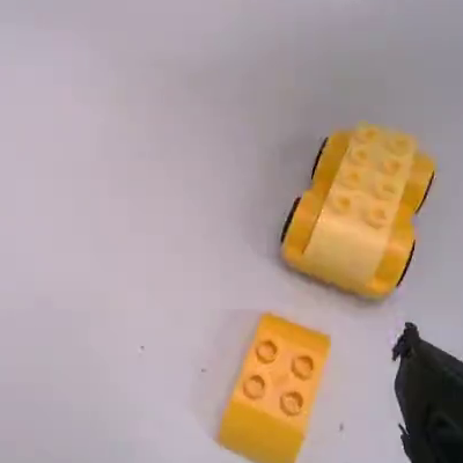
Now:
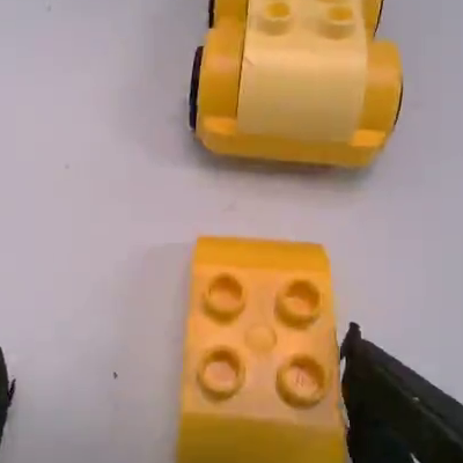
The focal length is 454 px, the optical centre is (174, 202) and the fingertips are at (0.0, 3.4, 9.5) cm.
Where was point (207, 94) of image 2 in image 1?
[293, 231]
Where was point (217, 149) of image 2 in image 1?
[290, 263]
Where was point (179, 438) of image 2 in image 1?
[228, 410]
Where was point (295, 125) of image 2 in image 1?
[337, 266]
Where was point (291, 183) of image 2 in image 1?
[330, 295]
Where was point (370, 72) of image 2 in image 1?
[389, 249]
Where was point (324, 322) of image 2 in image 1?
[313, 379]
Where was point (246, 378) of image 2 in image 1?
[266, 393]
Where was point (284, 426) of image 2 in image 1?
[278, 421]
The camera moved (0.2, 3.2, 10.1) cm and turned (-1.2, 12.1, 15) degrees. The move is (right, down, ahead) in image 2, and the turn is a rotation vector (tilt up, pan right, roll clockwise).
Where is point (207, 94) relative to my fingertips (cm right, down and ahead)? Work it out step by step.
In image 1: (293, 231)
Lens distortion: small
With the camera's turn undone = (293, 231) rotated by (1.2, -12.1, -15) degrees = (198, 202)
Shift in y = 202 - 94 = 108 px
Pixels from centre = 202 - 202 = 0 px
Depth = (focal length × move down - pixels from centre × move ahead) / shift = (454 × 3.2 - 0 × 10.1) / 108 = (1452.8 - 0) / 108 = 1452.8 / 108 = 13.5 cm
Right of the camera = (x - centre x) × depth / focal length = (207 - 174) × 13.5 / 454 = 1.0 cm
Down from the camera = (y - centre y) × depth / focal length = (94 - 202) × 13.5 / 454 = -3.2 cm
From the fingertips = (right, down, depth) - fingertips = (1.0, -3.2, 13.5) - (0.0, 3.4, 9.5) = (1.0, -6.6, 4.0) cm
Would closing now pinch that exact spot? no
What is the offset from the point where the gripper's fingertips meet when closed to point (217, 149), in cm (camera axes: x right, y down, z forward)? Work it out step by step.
In image 1: (290, 263)
Lens distortion: small
With the camera's turn undone = (290, 263) rotated by (1.2, -12.1, -15) degrees = (203, 233)
Shift in y = 233 - 149 = 84 px
Pixels from centre = 233 - 202 = 31 px
Depth = (focal length × move down - pixels from centre × move ahead) / shift = (454 × 3.2 - 31 × 10.1) / 84 = (1452.8 - 313.1) / 84 = 1139.7 / 84 = 13.6 cm
Right of the camera = (x - centre x) × depth / focal length = (217 - 174) × 13.6 / 454 = 1.3 cm
Down from the camera = (y - centre y) × depth / focal length = (149 - 202) × 13.6 / 454 = -1.6 cm
From the fingertips = (right, down, depth) - fingertips = (1.3, -1.6, 13.6) - (0.0, 3.4, 9.5) = (1.3, -5.0, 4.1) cm
Would closing now pinch that exact spot? no
